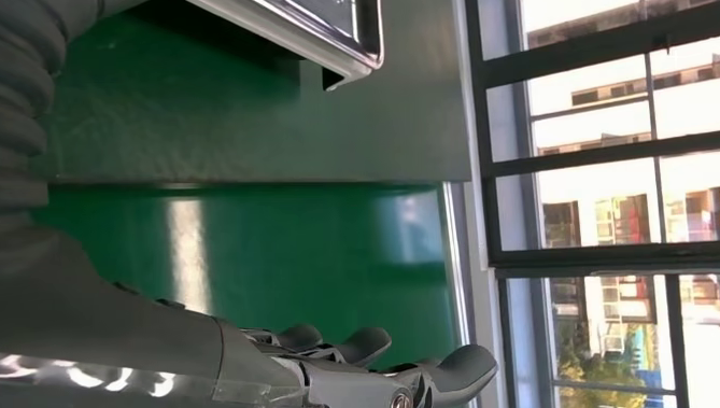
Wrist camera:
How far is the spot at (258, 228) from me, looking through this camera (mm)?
449mm, roughly.
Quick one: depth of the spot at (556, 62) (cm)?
The depth is 296.3cm.
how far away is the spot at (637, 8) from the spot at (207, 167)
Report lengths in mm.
Best guess: 3262mm.
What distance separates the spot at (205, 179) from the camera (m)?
That's 0.352m.
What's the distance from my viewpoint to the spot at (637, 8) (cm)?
Close to 282.3cm.
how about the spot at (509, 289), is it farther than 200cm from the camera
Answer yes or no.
Yes
